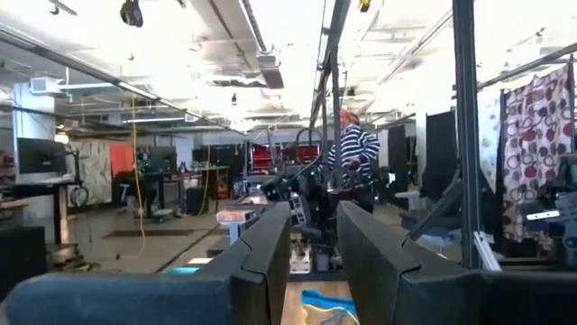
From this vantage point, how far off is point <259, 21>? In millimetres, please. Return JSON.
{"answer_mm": 3612}

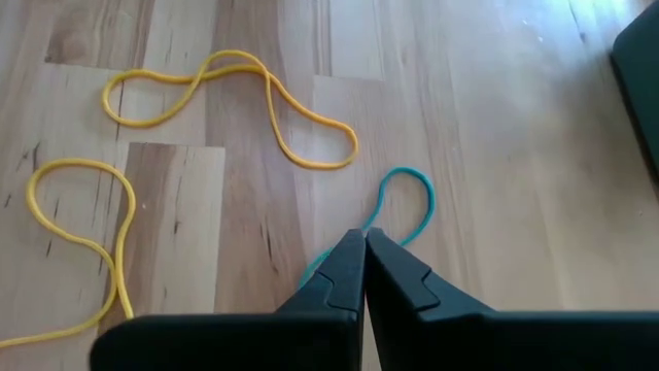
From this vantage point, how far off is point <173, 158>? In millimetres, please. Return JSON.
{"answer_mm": 159}

